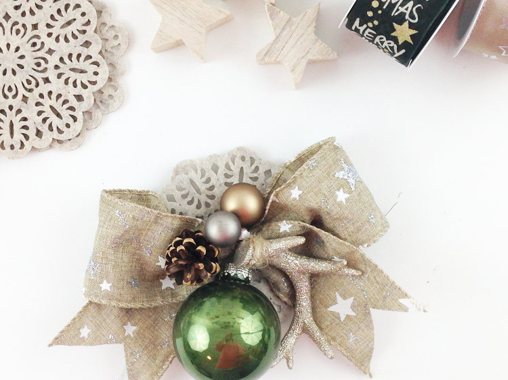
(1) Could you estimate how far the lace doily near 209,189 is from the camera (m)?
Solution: 0.409 metres.
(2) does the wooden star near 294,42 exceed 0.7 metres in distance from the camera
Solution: No.
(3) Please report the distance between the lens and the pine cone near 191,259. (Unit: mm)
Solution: 370 millimetres.
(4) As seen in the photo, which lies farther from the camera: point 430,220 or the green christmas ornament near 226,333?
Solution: Point 430,220.
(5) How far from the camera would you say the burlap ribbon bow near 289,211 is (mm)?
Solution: 393 millimetres.
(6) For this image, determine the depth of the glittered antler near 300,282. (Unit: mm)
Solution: 396 millimetres.
